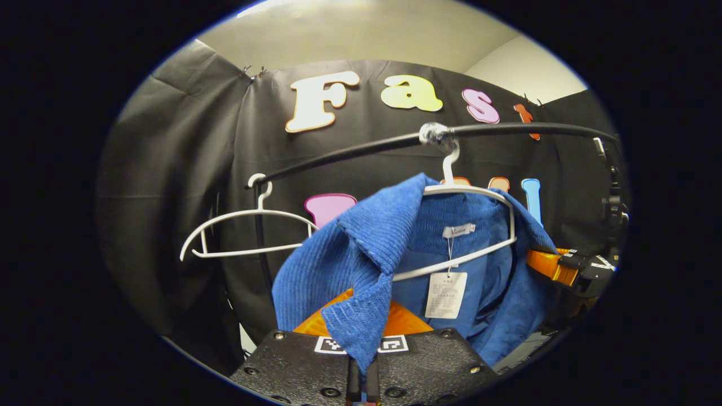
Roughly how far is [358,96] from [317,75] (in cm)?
24.6

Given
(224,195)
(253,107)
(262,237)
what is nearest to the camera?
(262,237)

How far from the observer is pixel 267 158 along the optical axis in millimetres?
528

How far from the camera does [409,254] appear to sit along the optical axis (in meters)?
0.185

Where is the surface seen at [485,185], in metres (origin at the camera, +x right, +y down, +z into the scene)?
(0.435, -0.081, 0.507)

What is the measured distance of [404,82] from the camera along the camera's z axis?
531mm

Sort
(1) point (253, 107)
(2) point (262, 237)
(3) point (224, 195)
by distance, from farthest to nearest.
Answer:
(1) point (253, 107) > (3) point (224, 195) > (2) point (262, 237)

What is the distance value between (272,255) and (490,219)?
574 millimetres

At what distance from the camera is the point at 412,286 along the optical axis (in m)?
0.188

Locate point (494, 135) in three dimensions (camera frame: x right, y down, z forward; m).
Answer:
(0.174, -0.104, 0.165)

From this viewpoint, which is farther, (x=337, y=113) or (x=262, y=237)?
(x=337, y=113)

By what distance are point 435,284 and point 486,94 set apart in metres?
0.938

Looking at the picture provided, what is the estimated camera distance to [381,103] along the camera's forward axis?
0.531m

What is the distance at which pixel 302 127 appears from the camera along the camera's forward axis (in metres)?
0.523

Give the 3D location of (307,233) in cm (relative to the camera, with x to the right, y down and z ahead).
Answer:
(-15.4, 9.2, 52.0)

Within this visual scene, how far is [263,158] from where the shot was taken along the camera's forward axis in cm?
52.7

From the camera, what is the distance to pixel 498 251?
0.202m

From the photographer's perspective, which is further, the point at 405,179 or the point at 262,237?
the point at 405,179

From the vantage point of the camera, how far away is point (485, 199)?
0.210 m

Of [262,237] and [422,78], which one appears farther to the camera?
[422,78]

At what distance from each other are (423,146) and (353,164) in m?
0.233

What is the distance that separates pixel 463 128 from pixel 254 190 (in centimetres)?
41.3

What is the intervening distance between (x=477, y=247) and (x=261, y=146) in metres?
0.667
